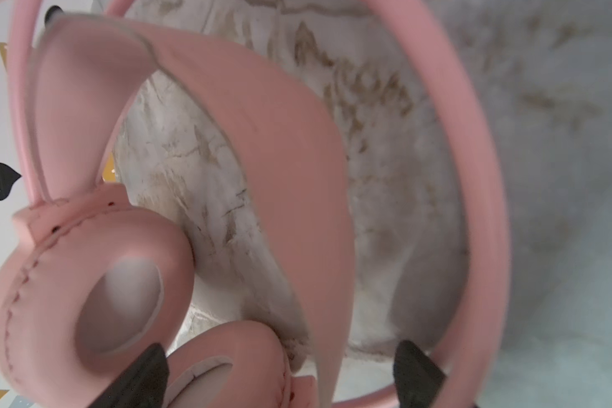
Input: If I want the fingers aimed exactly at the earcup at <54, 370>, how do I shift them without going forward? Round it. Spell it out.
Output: left ten centimetres and down three centimetres
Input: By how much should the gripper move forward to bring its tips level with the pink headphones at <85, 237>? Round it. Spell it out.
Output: five centimetres
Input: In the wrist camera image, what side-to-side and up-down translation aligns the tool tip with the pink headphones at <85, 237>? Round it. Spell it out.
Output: left nine centimetres and up one centimetre
